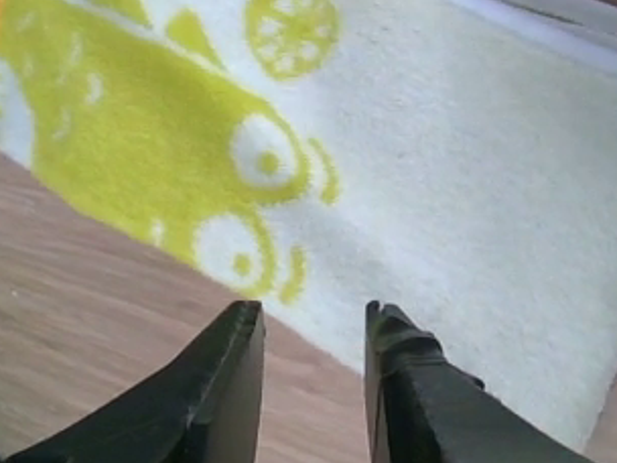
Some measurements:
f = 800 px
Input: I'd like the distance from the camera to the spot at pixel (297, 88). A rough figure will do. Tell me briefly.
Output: Estimated at 229 mm.
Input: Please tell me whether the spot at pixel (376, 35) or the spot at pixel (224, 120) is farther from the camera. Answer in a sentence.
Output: I'd go with the spot at pixel (224, 120).
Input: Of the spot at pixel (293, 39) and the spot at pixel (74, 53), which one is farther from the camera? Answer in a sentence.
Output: The spot at pixel (74, 53) is further away.
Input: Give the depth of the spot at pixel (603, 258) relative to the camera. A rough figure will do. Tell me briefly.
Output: 195 mm from the camera.
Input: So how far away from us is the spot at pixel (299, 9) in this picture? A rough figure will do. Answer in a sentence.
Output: It's about 219 mm away.
